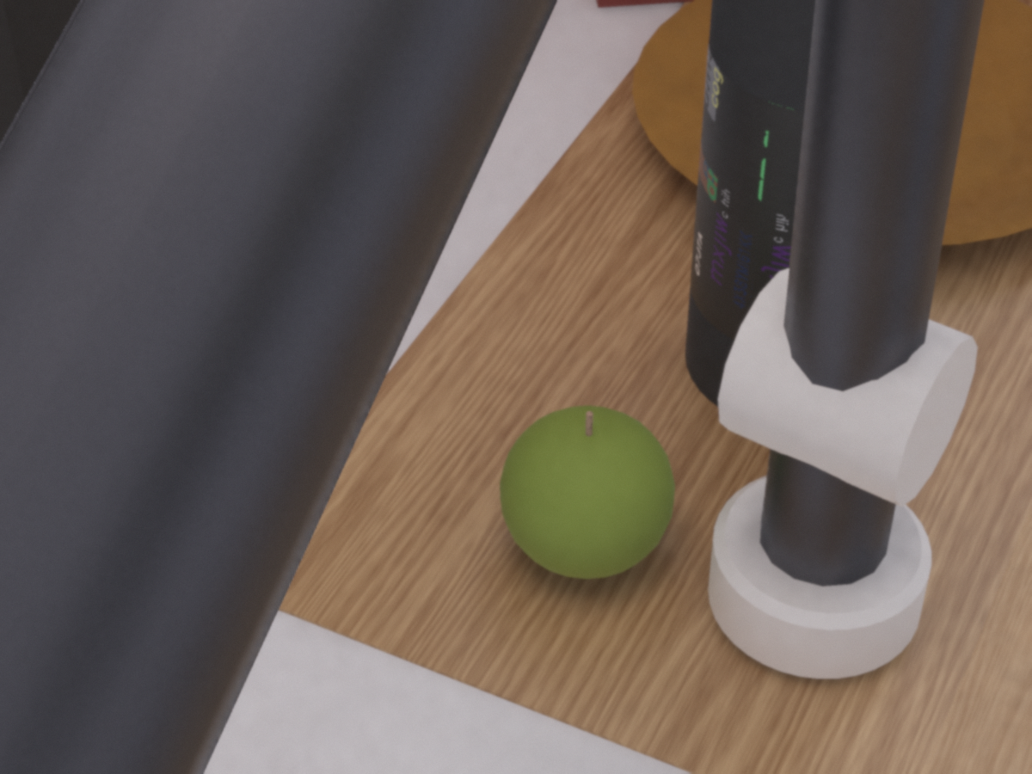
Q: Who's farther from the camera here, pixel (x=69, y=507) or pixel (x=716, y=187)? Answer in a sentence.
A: Given pixel (x=69, y=507) and pixel (x=716, y=187), the farther one from the lens is pixel (x=716, y=187).
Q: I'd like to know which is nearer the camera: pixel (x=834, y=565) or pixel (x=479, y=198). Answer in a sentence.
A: Comparing how far pixel (x=834, y=565) and pixel (x=479, y=198) are from the camera, the nearer is pixel (x=834, y=565).
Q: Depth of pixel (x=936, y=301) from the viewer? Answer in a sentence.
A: The depth of pixel (x=936, y=301) is 820 millimetres.
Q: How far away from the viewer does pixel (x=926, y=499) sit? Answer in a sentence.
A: Pixel (x=926, y=499) sits 732 millimetres from the camera.
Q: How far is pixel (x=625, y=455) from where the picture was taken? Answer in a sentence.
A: The range from the camera to pixel (x=625, y=455) is 670 millimetres.
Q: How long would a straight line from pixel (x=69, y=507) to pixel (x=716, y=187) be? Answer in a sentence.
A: In the real scene, pixel (x=69, y=507) and pixel (x=716, y=187) are separated by 562 millimetres, point to point.
